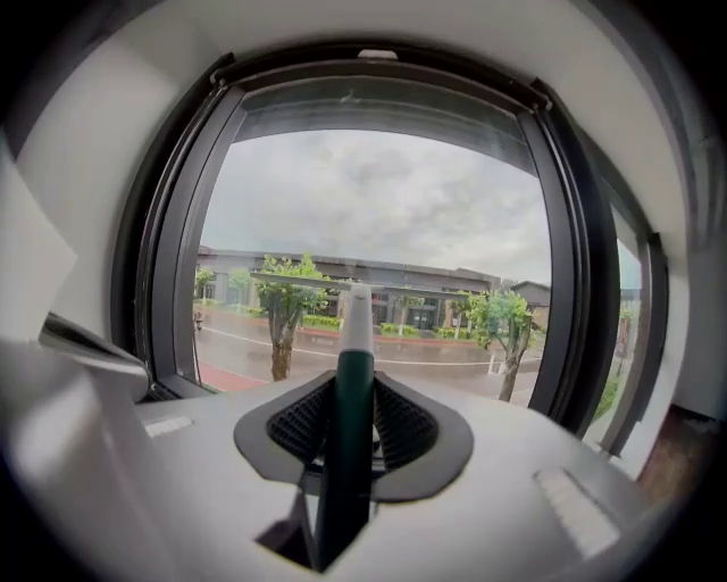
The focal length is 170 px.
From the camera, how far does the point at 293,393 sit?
0.068m

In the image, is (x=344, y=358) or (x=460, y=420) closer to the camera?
(x=460, y=420)

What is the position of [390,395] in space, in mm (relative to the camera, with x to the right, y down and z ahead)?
(16, 56, 79)

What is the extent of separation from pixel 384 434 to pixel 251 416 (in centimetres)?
7.6

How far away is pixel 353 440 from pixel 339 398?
0.078 feet

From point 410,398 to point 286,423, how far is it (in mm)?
54

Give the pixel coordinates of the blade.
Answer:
(312, 283)

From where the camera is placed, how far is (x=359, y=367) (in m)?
0.095

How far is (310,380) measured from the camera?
3.38 inches

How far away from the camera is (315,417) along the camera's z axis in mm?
75

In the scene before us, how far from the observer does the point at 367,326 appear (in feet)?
0.372

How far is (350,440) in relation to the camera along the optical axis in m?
0.070

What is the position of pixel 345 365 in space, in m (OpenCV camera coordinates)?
(-0.008, 0.046, 0.096)

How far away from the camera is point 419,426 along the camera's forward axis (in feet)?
0.188

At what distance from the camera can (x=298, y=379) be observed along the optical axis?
0.085 meters

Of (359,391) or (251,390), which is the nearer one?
(251,390)

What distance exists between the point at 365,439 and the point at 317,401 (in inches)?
1.26

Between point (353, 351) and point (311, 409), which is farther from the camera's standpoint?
point (353, 351)
